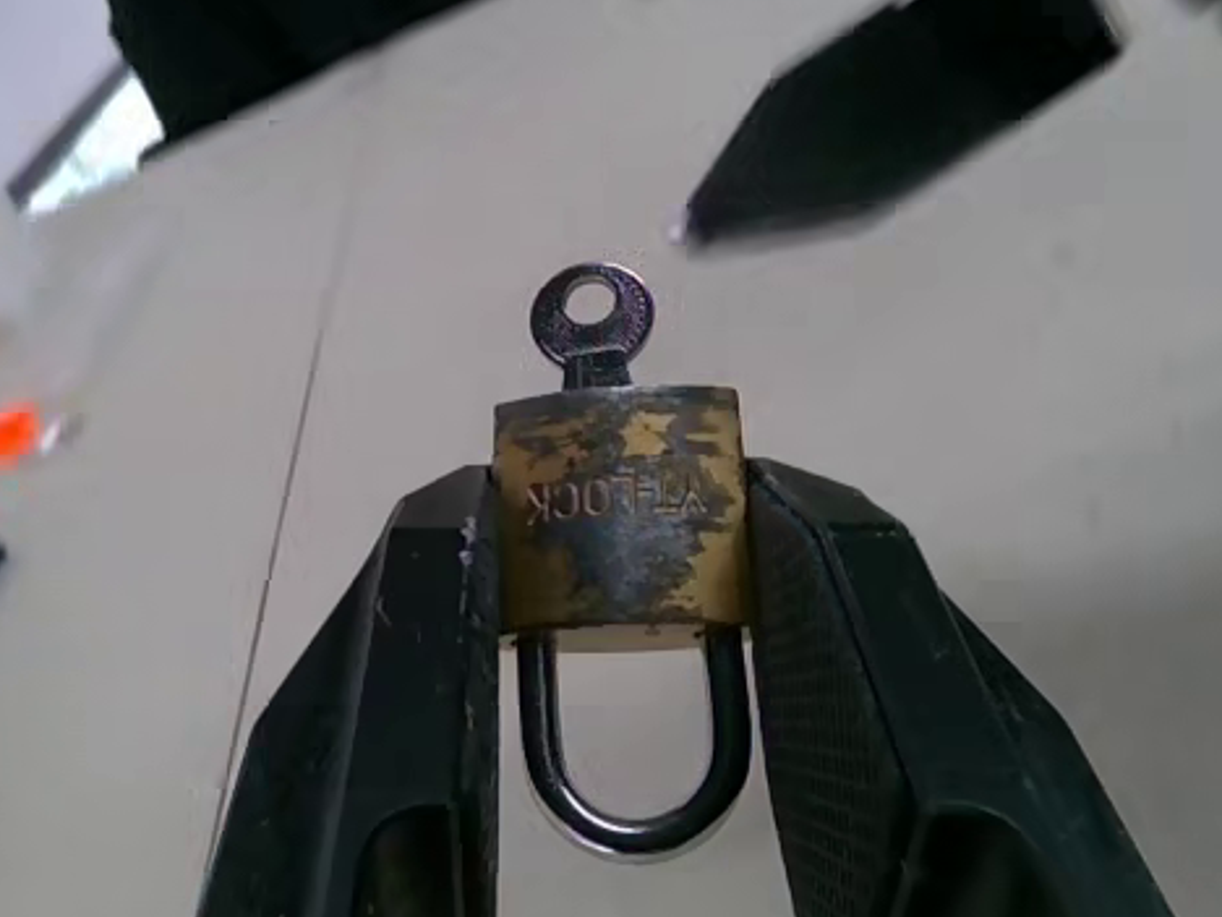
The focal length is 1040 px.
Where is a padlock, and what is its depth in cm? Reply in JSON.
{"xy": [620, 479], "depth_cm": 9.4}
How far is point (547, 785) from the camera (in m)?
0.093
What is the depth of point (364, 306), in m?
0.389
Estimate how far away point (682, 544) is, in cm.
9.1
